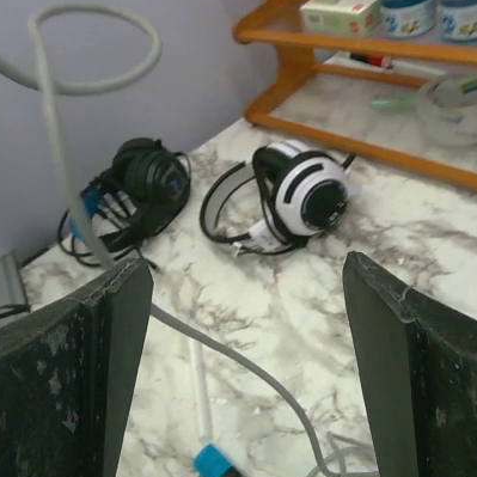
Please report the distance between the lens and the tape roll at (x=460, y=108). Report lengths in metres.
The tape roll at (x=460, y=108) has a depth from the camera of 0.589 m.

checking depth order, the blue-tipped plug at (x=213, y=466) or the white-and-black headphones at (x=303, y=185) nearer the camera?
Checking the blue-tipped plug at (x=213, y=466) against the white-and-black headphones at (x=303, y=185), the one with less depth is the blue-tipped plug.

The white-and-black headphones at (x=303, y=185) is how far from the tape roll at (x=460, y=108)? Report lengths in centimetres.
From the tape roll at (x=460, y=108) to the white-and-black headphones at (x=303, y=185) it is 23.3 cm.

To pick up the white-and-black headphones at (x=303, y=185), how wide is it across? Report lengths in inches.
The estimated width of the white-and-black headphones at (x=303, y=185) is 5.6 in.

